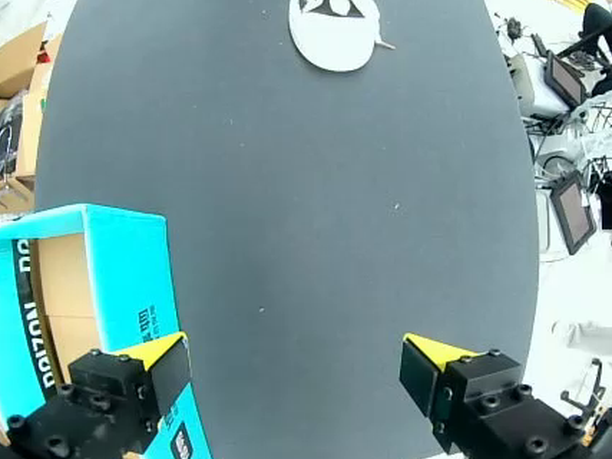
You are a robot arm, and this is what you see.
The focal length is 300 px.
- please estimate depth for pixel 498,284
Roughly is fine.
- Around 33 cm.
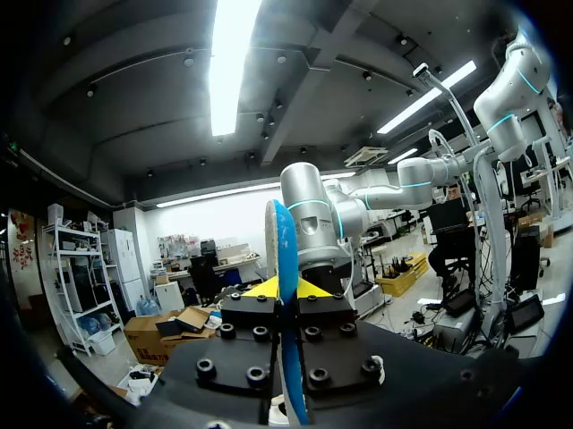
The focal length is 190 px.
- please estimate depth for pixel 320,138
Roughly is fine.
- Around 480 cm.
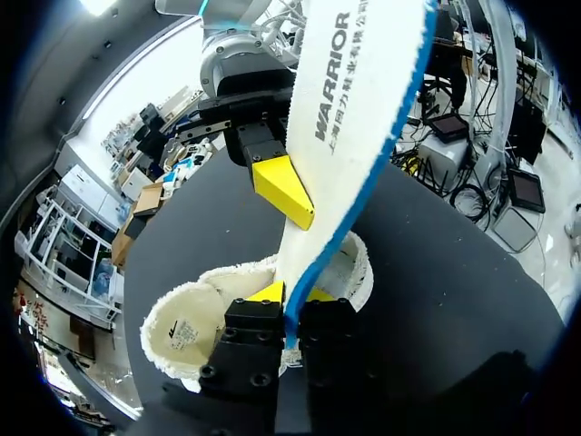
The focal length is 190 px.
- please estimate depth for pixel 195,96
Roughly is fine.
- Around 329 cm.
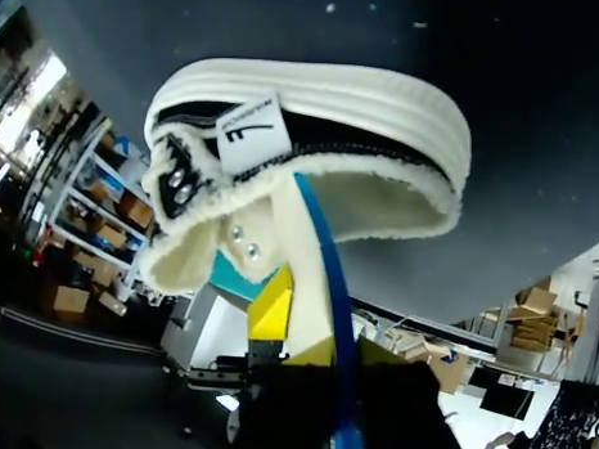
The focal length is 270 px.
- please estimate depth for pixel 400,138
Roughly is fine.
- Around 10 cm.
